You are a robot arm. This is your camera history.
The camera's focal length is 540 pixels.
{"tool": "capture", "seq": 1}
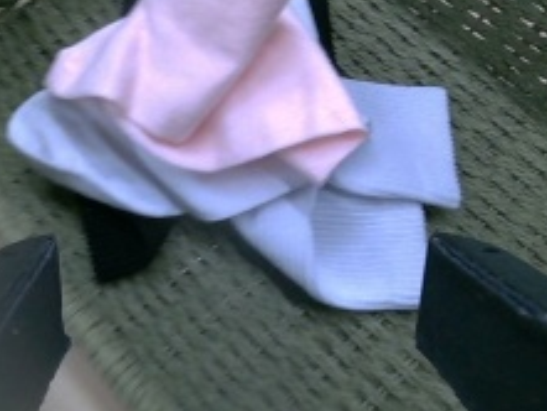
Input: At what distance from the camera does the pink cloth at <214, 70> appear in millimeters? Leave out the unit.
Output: 225
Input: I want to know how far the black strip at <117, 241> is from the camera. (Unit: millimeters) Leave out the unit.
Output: 250
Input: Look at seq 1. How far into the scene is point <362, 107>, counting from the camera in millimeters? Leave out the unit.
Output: 289
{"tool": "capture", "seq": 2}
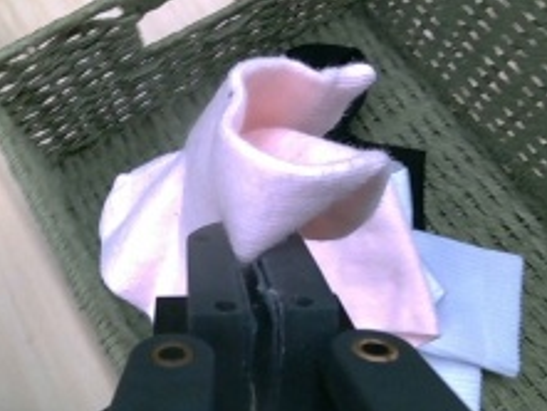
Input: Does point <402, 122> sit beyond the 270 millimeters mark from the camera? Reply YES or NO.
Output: YES
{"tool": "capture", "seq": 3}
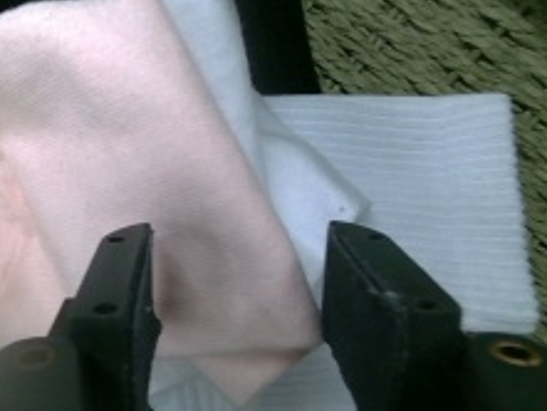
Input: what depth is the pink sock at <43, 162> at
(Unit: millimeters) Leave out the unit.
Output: 112
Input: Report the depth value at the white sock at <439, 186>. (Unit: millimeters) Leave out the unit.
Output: 161
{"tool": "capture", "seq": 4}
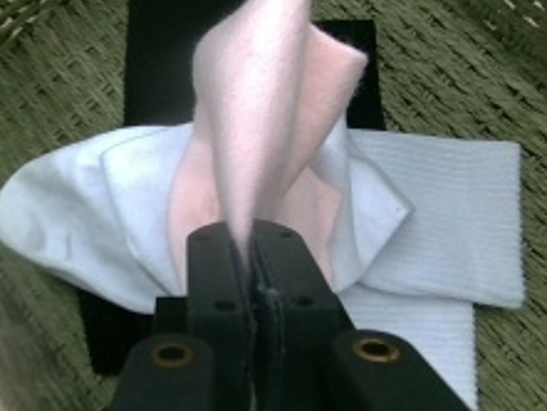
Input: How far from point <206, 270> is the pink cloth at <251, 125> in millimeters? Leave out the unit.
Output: 40
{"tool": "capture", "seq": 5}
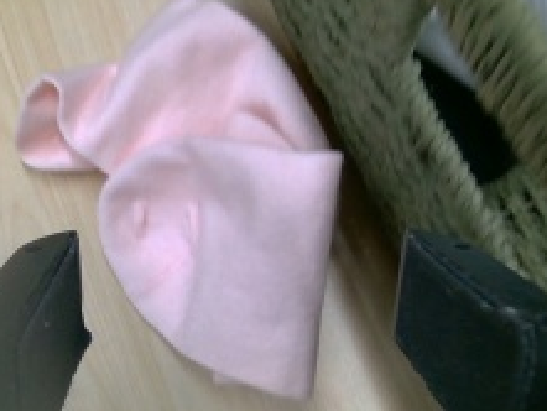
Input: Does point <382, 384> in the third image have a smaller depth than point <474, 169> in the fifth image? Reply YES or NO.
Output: YES
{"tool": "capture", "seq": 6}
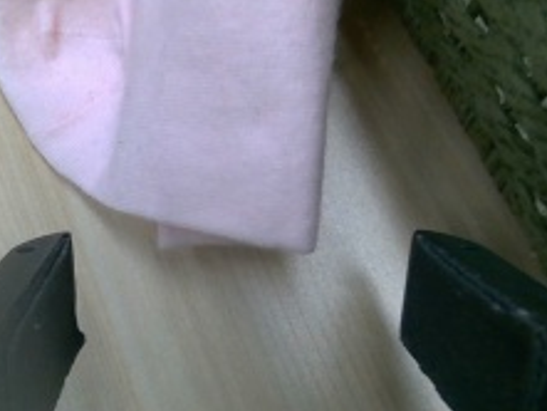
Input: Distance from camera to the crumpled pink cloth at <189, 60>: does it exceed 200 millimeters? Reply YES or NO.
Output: NO
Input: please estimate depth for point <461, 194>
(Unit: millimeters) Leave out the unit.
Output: 140
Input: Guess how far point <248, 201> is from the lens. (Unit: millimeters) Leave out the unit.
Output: 112
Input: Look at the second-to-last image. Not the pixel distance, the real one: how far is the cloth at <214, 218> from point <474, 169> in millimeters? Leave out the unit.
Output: 95
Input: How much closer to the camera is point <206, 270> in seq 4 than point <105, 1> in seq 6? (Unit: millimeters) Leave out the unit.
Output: 49
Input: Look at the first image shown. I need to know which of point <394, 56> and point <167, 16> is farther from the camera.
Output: point <394, 56>
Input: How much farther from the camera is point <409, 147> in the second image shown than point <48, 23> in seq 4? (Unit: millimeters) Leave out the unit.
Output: 86
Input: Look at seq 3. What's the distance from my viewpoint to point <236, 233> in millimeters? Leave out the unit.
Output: 106
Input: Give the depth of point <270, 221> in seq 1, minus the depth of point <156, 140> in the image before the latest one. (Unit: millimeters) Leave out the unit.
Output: 34
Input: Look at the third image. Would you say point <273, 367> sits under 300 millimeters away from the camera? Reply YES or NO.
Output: YES
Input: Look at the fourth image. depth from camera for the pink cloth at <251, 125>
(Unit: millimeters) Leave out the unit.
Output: 118
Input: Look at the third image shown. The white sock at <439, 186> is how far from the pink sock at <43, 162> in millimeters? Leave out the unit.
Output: 108
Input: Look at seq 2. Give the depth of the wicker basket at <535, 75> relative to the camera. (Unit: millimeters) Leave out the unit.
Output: 308
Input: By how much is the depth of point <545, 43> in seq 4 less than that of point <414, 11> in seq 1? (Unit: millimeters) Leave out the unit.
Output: 84
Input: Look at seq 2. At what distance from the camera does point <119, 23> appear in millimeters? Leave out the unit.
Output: 269
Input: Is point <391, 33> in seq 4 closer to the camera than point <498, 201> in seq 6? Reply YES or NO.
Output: NO
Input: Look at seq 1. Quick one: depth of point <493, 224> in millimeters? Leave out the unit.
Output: 286
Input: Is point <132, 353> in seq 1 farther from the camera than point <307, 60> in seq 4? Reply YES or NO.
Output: YES
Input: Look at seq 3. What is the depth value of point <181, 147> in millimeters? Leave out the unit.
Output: 102
